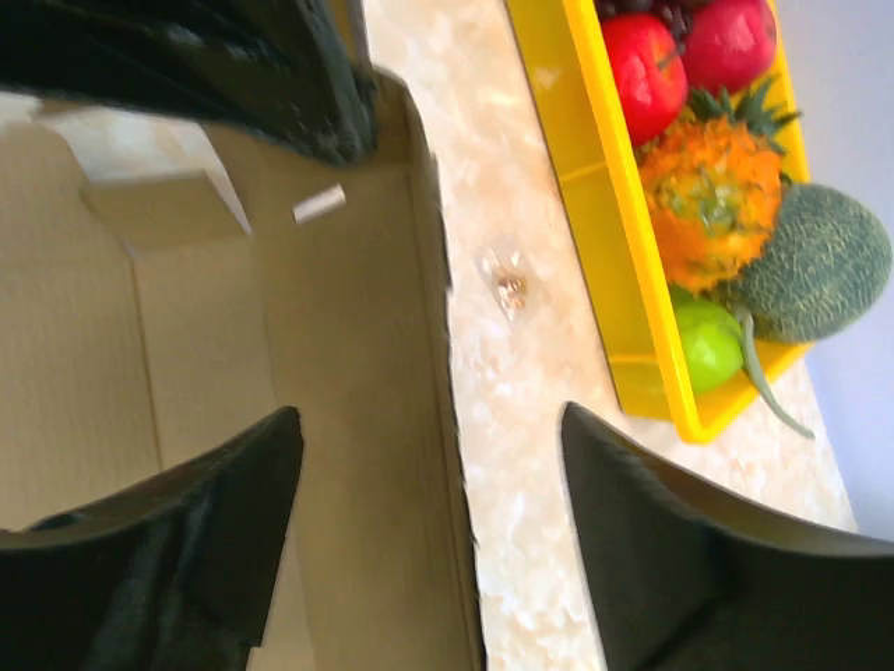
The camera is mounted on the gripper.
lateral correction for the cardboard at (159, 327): 4.5 inches left
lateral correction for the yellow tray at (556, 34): 2.7 inches right
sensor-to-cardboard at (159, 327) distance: 8.8 inches
